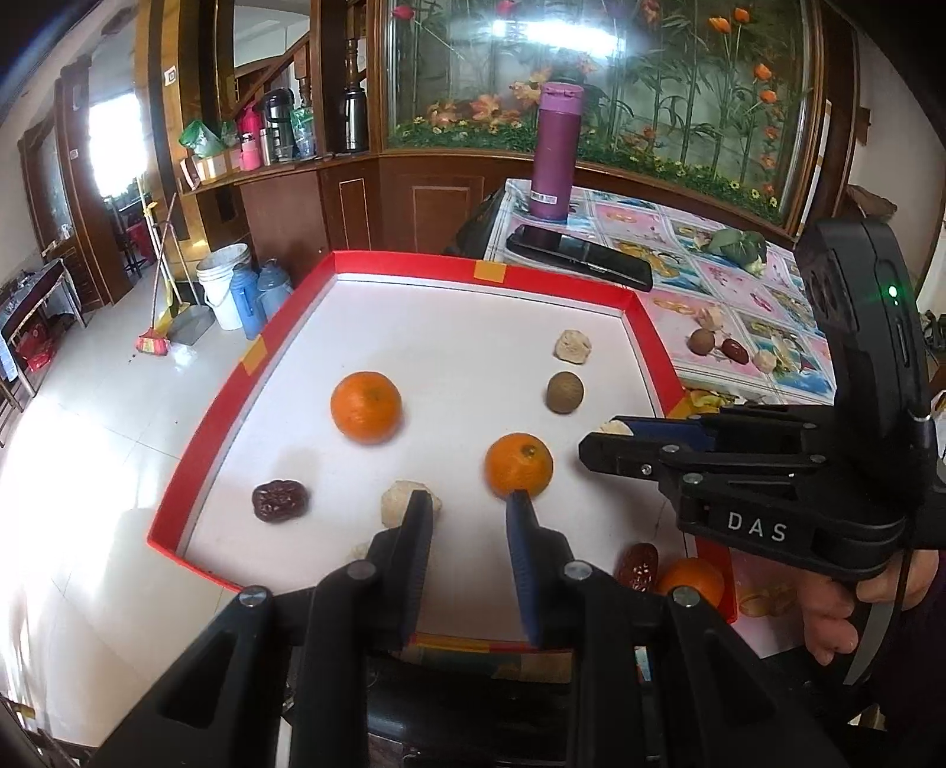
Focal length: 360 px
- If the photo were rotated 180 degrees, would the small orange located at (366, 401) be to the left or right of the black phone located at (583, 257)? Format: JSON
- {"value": "right"}
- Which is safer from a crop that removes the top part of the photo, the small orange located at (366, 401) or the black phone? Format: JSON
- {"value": "the small orange"}
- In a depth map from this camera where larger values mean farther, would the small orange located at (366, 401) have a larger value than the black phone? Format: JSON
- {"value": "no"}
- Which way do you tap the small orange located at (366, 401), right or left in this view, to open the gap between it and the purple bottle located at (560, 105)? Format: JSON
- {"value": "left"}
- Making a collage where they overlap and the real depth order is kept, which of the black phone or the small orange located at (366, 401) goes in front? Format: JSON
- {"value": "the small orange"}
